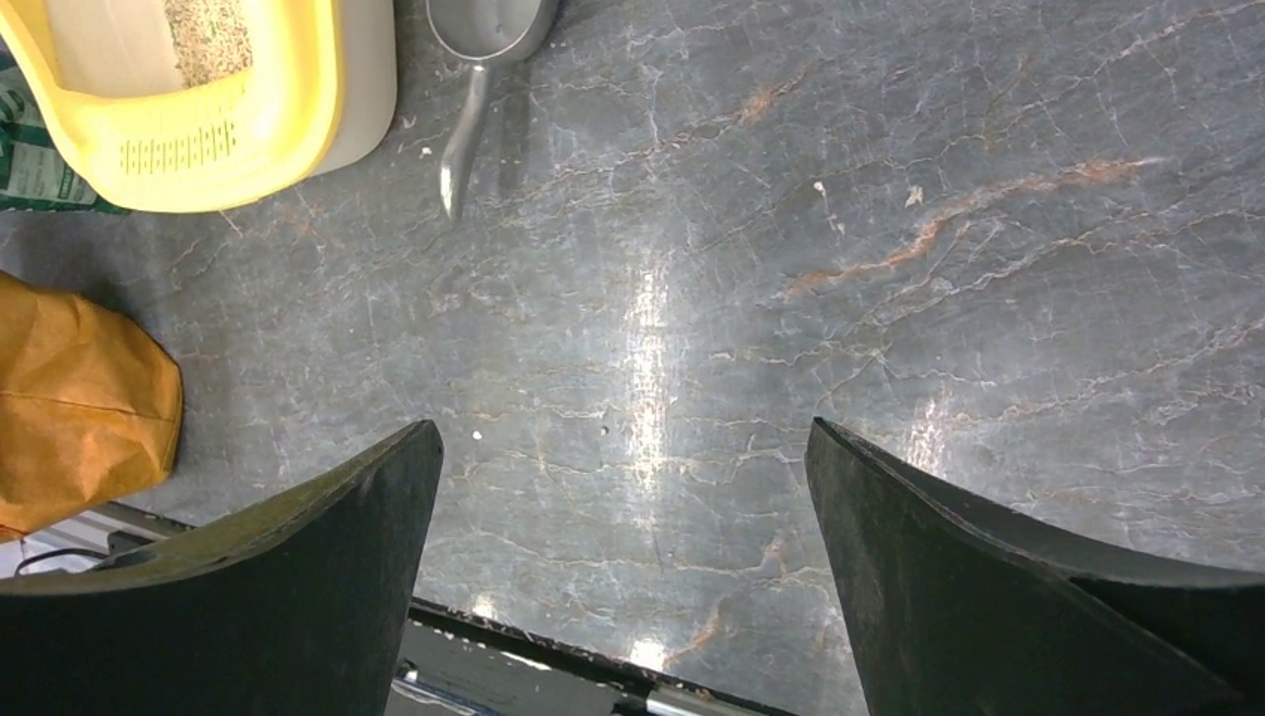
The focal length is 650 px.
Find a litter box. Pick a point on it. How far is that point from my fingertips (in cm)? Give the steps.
Where the fingertips would meet: pixel (621, 435), depth: about 14.9 cm
Litter box: pixel (173, 148), depth: about 41.3 cm
Ahead = object depth - fingertip depth = 41.3 - 14.9 = 26.4 cm
Right of the fingertips: about -29.4 cm
Down from the fingertips: about -15.5 cm
Total distance = sqrt(ahead^2 + right^2 + down^2) = sqrt(26.4^2 + (-29.4)^2 + (-15.5)^2) = 42.4 cm
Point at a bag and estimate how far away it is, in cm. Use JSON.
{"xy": [90, 376], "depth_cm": 56.3}
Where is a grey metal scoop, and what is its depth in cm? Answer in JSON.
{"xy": [490, 30], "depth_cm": 39.8}
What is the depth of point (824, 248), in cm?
34.9
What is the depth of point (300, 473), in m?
0.561
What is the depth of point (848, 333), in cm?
35.2
